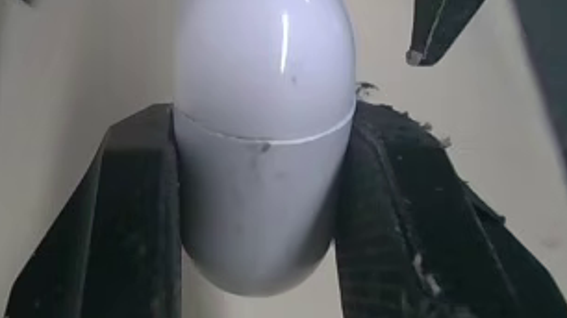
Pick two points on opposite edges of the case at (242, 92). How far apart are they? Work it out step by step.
Physical span ≈ 1.9 cm
Opposite edges: (175, 92), (354, 92)
Span in the image = 354 − 175 = 179 px
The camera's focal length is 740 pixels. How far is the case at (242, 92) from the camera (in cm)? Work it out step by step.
Depth = focal length × physical span / span in the image = 740 × 1.9 / 179 = 7.9 cm
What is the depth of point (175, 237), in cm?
6.8
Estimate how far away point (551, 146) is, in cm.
20.3
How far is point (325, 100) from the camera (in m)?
0.075
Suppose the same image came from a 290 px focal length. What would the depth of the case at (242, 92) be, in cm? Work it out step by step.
Depth = focal length × physical span / span in the image = 290 × 1.9 / 179 = 3.1 cm
